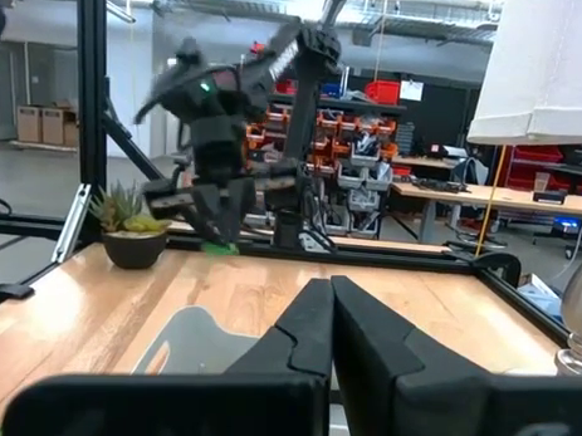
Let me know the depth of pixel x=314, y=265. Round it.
Close to 0.74 m.

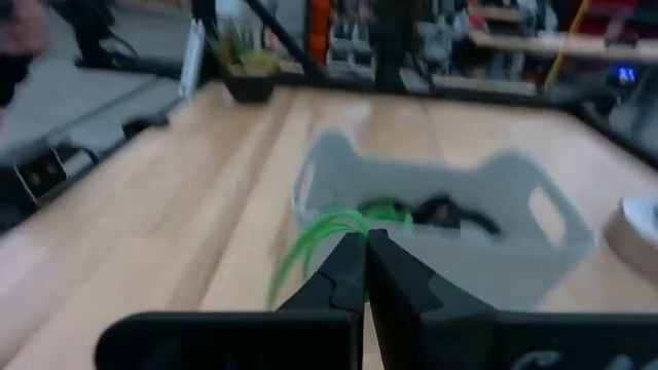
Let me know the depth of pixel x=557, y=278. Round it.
Close to 0.20 m.

